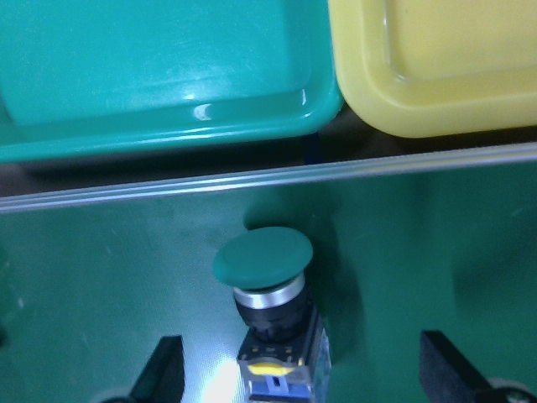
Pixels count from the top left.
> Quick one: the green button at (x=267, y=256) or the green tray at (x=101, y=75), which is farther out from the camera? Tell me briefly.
The green tray, I'd say.
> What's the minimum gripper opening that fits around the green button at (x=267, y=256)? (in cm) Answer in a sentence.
It measures about 3.9 cm.
